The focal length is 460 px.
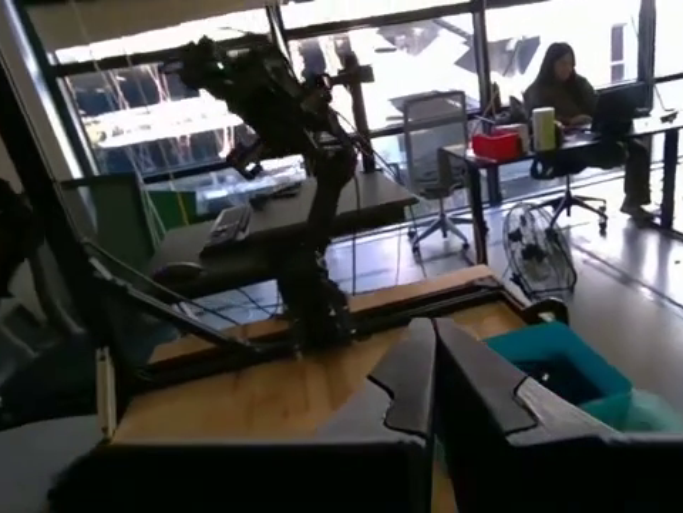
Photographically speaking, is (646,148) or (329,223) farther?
(646,148)

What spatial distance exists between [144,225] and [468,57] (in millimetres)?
3013

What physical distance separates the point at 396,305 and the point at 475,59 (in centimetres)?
339.3

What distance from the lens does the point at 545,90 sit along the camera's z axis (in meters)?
3.05

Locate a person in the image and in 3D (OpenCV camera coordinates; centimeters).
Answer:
(555, 79), at (155.2, -128.8, 318.3)

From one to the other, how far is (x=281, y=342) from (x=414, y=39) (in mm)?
3389

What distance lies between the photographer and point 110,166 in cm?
369.2

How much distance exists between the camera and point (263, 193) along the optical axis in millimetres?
1552

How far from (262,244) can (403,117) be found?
254.9cm

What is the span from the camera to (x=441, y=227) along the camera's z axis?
3514mm

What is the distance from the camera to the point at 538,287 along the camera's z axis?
94.16 inches

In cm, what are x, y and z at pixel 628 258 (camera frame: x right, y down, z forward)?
(184.4, 1.4, 277.1)

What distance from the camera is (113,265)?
84.5 centimetres

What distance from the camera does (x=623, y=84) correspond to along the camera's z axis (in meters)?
2.80

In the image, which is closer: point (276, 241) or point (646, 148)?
point (276, 241)

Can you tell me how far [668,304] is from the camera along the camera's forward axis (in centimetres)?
222.6

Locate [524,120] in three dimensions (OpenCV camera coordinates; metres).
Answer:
(1.101, -0.820, 2.668)

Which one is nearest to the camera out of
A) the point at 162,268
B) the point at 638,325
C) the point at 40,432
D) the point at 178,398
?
the point at 178,398
